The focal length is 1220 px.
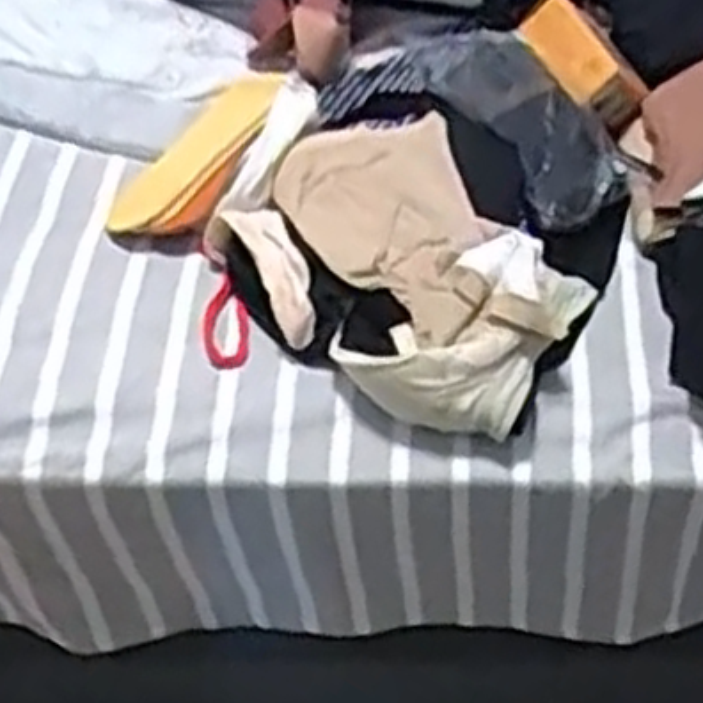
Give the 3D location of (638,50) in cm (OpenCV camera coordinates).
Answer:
(28.6, -29.9, 121.2)

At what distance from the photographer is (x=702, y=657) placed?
41.39 inches

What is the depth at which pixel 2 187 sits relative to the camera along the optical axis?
1100mm

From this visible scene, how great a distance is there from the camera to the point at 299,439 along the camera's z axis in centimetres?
89.3

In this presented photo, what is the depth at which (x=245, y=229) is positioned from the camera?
97.3 cm

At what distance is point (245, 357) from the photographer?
94.8 centimetres

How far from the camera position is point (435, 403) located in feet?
2.834

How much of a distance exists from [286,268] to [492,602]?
1.040 feet

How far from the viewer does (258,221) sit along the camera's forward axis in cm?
98.0

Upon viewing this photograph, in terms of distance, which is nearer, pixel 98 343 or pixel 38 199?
pixel 98 343

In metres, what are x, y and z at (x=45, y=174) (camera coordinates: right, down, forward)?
(-0.267, -0.153, 1.102)

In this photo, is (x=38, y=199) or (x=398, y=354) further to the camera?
(x=38, y=199)

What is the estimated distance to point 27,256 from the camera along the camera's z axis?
1054 millimetres

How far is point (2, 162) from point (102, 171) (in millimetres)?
90

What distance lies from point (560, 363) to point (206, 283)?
0.952 ft

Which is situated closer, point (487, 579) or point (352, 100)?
point (487, 579)

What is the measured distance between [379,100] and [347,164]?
13.5cm

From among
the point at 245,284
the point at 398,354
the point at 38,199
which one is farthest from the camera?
the point at 38,199

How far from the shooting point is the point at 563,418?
35.07 inches

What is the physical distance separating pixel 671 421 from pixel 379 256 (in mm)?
254

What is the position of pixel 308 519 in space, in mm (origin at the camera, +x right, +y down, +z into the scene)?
(-32, 126, 912)

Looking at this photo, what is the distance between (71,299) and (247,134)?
206mm

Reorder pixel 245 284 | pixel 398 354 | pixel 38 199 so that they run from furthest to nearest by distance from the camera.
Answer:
pixel 38 199 → pixel 245 284 → pixel 398 354
